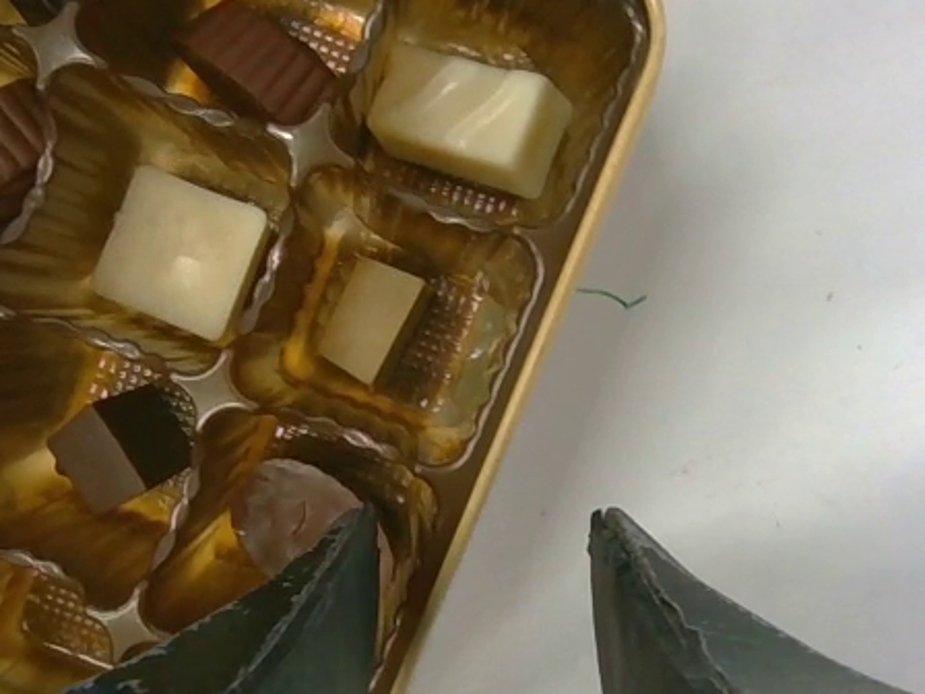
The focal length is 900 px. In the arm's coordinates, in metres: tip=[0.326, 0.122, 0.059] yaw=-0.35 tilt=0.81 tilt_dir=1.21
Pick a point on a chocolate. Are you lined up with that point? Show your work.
Chocolate: at (261, 69)
Going straight down, the gripper lands at: (481, 524)
Offset right in the image ≈ -0.040 m
Offset up in the image ≈ 0.081 m
Image right, in the arm's axes = (cos(yaw), sin(yaw)) = (cos(-0.35), sin(-0.35)) = (0.939, -0.343)
Image up, in the arm's axes = (-sin(yaw), cos(yaw)) = (0.343, 0.939)
Move = offset right × image right + offset up × image up = -0.040 × (0.939, -0.343) + 0.081 × (0.343, 0.939) = (-0.010, 0.090) m
Goal = tip + move = (0.326, 0.122) + (-0.010, 0.090) = (0.316, 0.212) m
Length of the move = √((-0.010)² + 0.090²) = 0.091 m
Lined up (within 0.02 m)? 0.091 ≥ 0.02, so no
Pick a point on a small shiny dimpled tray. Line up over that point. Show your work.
Small shiny dimpled tray: at (114, 203)
Going straight down, the gripper lands at: (481, 524)
Offset right in the image ≈ -0.069 m
Offset up in the image ≈ 0.058 m
Image right, in the arm's axes = (cos(yaw), sin(yaw)) = (cos(-0.35), sin(-0.35)) = (0.939, -0.343)
Image up, in the arm's axes = (-sin(yaw), cos(yaw)) = (0.343, 0.939)
Move = offset right × image right + offset up × image up = -0.069 × (0.939, -0.343) + 0.058 × (0.343, 0.939) = (-0.045, 0.078) m
Goal = tip + move = (0.326, 0.122) + (-0.045, 0.078) = (0.281, 0.200) m
Length of the move = √((-0.045)² + 0.078²) = 0.090 m
Lined up before moving (within 0.02 m)? 0.090 ≥ 0.02, so no
